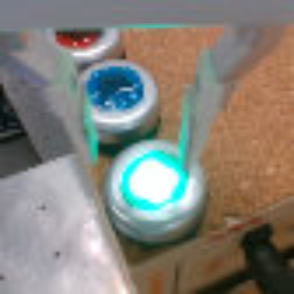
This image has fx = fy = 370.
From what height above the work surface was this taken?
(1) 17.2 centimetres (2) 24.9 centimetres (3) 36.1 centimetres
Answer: 2
